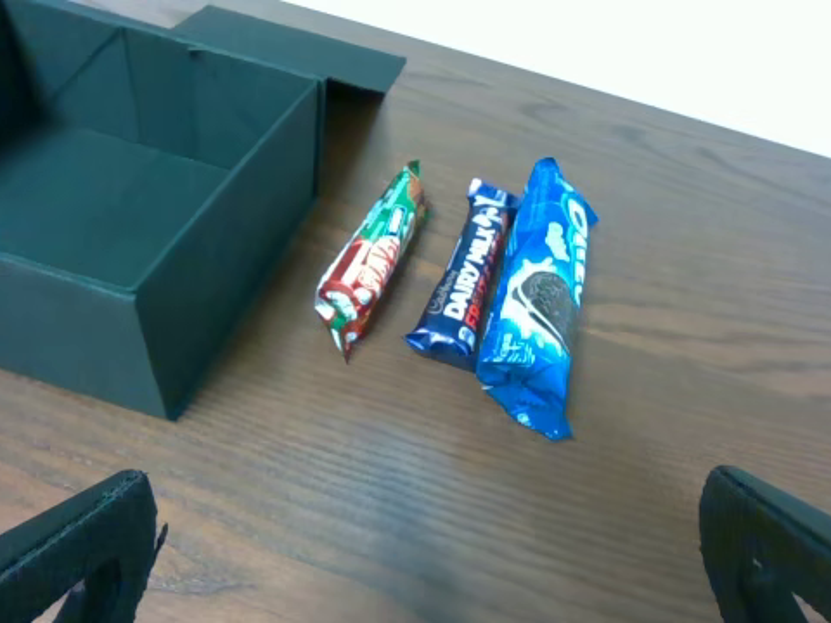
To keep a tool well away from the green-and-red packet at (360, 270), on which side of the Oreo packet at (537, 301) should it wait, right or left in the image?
right
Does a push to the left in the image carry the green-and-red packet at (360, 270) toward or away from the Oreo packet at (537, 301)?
away from
